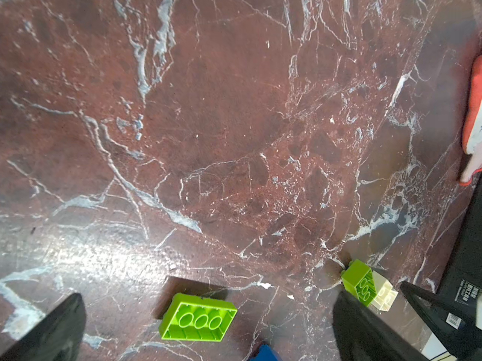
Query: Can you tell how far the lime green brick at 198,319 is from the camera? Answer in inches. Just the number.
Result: 8.6
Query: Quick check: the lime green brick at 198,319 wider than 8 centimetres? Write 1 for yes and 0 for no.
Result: 0
